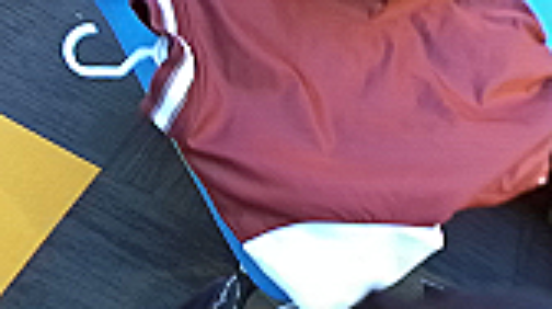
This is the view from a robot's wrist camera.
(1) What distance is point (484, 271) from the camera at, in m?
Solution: The camera is 0.904 m from point (484, 271).
